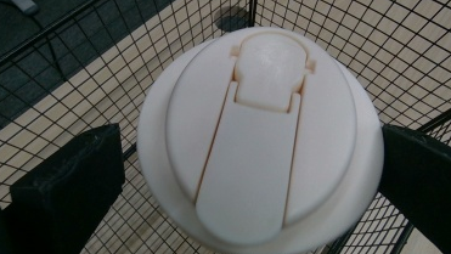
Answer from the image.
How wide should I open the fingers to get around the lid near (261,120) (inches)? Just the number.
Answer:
2.3
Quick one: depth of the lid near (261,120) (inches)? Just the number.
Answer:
3.0
